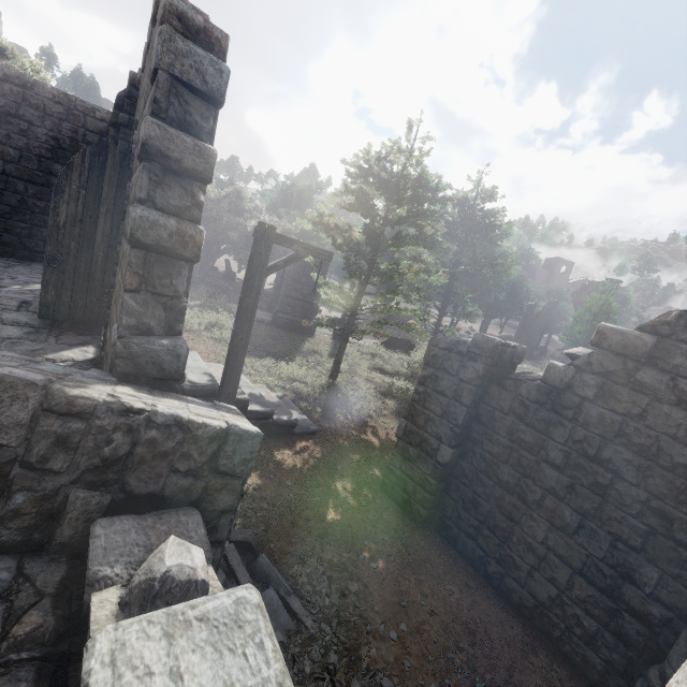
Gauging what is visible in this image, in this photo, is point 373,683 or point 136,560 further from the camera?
point 373,683

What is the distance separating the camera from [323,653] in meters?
4.26

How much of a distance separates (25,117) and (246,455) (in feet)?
51.0

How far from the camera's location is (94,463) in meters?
2.67

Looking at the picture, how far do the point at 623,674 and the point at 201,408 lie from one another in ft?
22.2

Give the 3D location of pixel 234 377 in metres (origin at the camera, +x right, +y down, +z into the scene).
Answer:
(-2.07, 0.64, 6.53)

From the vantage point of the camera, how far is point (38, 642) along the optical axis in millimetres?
2010

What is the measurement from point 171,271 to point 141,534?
2878mm

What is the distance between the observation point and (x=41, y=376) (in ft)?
8.59

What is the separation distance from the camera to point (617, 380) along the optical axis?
5.17 metres

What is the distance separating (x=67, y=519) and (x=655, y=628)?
23.0ft

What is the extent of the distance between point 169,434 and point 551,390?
19.0ft

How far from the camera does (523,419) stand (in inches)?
241

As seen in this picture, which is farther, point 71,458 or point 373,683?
point 373,683

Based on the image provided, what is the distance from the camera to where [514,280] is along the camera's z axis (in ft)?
159

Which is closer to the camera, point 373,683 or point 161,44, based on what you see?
point 161,44

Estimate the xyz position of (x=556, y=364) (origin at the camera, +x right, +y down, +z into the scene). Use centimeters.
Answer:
(357, 35, 576)

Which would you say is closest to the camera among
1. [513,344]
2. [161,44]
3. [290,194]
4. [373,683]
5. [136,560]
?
[136,560]

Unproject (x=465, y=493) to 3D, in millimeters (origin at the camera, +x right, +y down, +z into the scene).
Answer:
(2407, 2958, 6785)

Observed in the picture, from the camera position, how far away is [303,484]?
7.22m

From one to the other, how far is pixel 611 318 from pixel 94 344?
28.8m

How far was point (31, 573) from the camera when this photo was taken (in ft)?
7.75

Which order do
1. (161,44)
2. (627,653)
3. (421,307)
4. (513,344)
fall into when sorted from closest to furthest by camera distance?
(161,44)
(627,653)
(513,344)
(421,307)
